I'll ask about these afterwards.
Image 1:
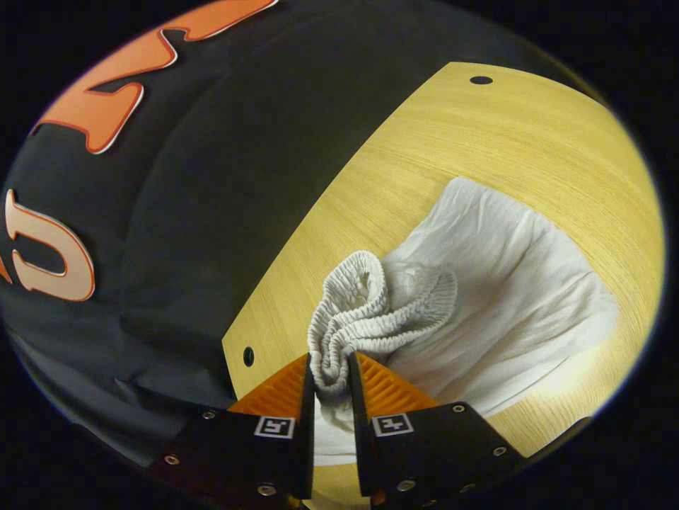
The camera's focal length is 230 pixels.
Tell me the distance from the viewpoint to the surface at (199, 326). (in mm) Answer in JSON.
{"answer_mm": 489}
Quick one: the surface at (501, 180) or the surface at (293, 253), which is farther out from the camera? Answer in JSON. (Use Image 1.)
{"answer": "surface at (293, 253)"}
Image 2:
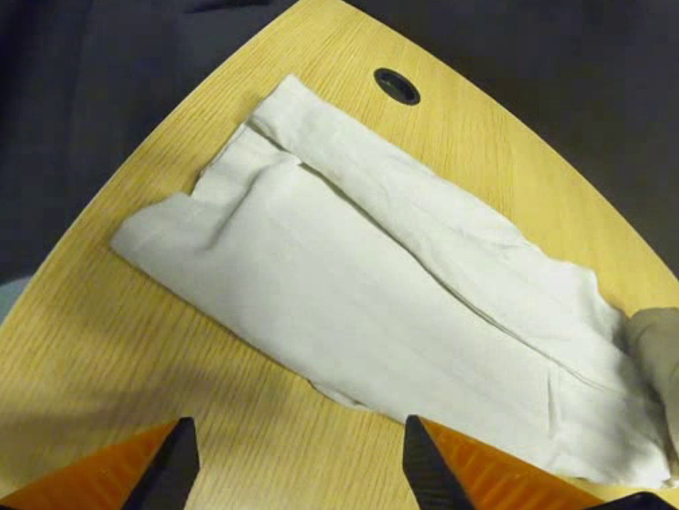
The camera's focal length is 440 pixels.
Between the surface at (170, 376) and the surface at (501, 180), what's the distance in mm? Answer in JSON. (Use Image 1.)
{"answer_mm": 927}
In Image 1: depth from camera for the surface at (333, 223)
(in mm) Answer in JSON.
{"answer_mm": 392}
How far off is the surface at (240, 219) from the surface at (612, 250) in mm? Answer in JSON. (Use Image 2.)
{"answer_mm": 579}
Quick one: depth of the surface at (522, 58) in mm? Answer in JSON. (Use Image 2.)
{"answer_mm": 490}
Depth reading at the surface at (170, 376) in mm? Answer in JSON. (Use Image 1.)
{"answer_mm": 449}
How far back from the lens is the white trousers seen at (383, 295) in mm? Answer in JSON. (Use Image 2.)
{"answer_mm": 308}
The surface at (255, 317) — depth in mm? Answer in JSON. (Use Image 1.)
{"answer_mm": 445}
